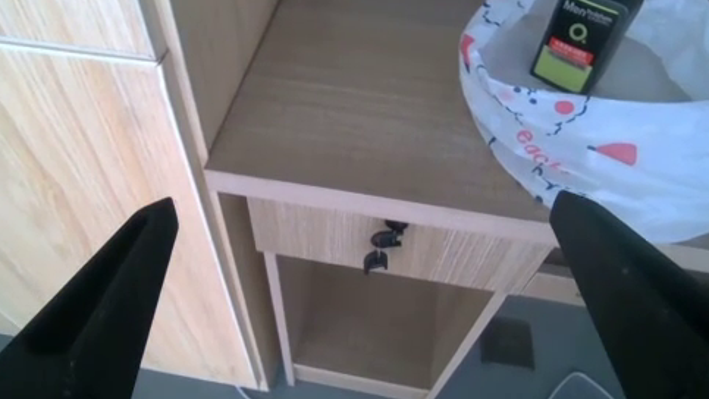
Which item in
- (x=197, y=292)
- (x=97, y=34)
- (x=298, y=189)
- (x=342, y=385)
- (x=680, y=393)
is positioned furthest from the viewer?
(x=342, y=385)

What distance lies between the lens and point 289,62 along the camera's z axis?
0.525 meters

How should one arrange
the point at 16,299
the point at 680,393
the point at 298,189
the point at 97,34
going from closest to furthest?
the point at 680,393 < the point at 97,34 < the point at 298,189 < the point at 16,299

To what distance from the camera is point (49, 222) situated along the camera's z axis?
21.21 inches

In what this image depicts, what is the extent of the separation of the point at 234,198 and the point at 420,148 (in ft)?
0.646

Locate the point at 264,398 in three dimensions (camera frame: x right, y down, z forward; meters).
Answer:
(-0.180, 0.407, 0.957)

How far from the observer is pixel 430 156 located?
17.91 inches

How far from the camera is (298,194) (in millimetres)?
432

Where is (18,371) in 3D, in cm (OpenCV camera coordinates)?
(-5.4, 2.8, 7.2)

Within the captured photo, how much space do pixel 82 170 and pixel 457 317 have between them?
565 mm

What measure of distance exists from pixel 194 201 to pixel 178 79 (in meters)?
0.131

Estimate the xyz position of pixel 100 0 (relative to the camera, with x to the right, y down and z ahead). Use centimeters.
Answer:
(-16.2, -12.7, 30.8)

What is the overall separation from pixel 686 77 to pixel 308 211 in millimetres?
391

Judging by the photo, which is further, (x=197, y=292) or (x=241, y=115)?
(x=197, y=292)

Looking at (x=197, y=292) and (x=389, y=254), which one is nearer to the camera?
(x=389, y=254)

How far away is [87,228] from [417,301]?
660 mm

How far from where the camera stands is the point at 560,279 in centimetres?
50.2

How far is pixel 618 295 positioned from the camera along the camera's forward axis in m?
0.104

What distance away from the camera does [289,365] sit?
89.6 cm

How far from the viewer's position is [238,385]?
908mm

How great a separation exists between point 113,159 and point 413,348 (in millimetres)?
687

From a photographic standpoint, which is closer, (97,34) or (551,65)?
(97,34)

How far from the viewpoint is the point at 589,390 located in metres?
1.052
